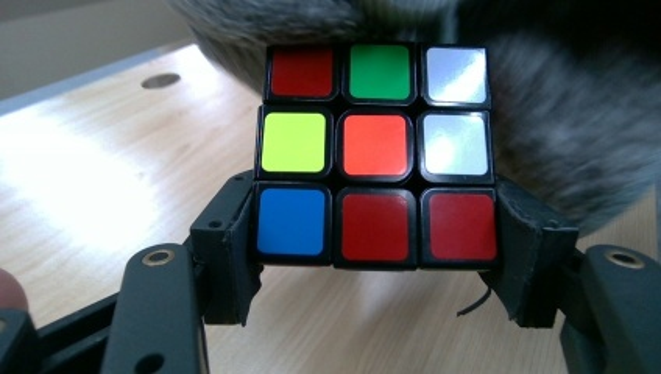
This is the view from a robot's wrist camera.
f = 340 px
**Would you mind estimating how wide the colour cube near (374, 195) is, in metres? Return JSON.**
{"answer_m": 0.061}

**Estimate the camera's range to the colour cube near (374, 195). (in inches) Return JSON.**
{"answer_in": 3.3}

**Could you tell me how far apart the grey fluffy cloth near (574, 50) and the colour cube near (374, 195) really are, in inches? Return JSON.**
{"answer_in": 3.2}

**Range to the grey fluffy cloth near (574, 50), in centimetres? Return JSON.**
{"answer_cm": 10.5}

